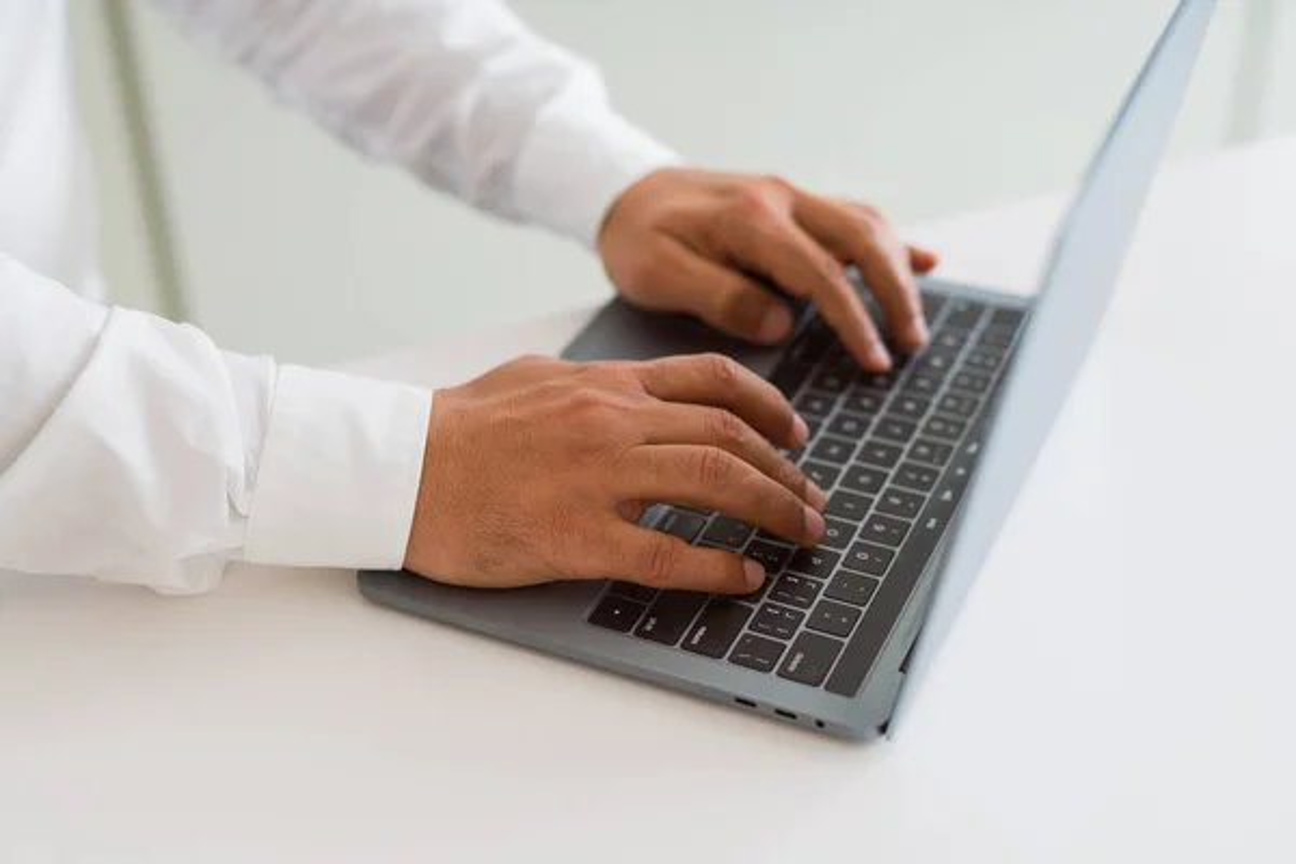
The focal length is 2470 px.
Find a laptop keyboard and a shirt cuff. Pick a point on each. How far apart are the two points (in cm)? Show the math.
Laptop keyboard: at (869, 506), depth: about 105.7 cm
Shirt cuff: at (338, 471), depth: about 104.1 cm
Gap in the image plane: about 22.6 cm
Depth gap = 105.7 - 104.1 = 1.6 cm
Straight-line distance = sqrt(gap in the image plane^2 + depth gap^2) = sqrt(22.6^2 + 1.6^2) = 22.7 cm
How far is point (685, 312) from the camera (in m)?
1.235
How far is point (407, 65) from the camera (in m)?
1.354
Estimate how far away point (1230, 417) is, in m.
1.111
